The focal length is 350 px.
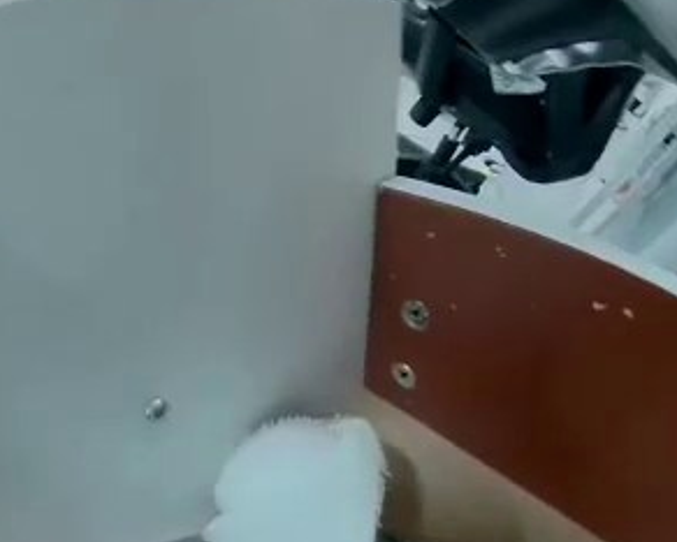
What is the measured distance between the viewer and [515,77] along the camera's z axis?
1.803 ft

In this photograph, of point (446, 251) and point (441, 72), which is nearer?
point (446, 251)

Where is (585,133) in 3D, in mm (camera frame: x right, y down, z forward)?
(444, -270, 585)

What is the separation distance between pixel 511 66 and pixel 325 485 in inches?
27.25

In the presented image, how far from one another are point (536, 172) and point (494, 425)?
2.282 ft

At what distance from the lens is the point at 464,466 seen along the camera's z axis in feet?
0.415

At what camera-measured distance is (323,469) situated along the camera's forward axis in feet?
0.286

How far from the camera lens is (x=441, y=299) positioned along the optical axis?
11.8cm

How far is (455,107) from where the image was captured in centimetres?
69.2

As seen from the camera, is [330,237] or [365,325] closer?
[330,237]

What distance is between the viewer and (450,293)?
114mm

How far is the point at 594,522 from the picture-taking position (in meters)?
0.093

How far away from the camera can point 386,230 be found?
0.407 ft

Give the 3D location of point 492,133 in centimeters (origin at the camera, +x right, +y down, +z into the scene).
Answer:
(29.8, -27.7, 67.4)

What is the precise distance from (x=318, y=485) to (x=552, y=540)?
9.7 cm

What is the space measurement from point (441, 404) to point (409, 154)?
3.188 ft

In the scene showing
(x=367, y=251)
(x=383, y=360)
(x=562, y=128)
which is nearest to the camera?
(x=367, y=251)
